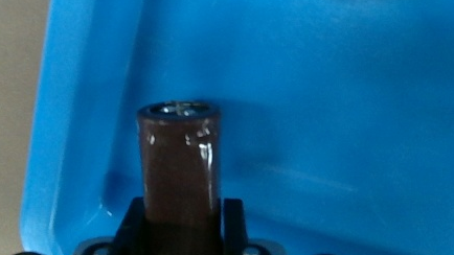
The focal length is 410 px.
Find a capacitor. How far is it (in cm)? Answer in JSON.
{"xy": [181, 188], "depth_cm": 13.6}
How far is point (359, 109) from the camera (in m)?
0.157
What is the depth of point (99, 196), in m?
0.175
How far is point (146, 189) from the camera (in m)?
0.140
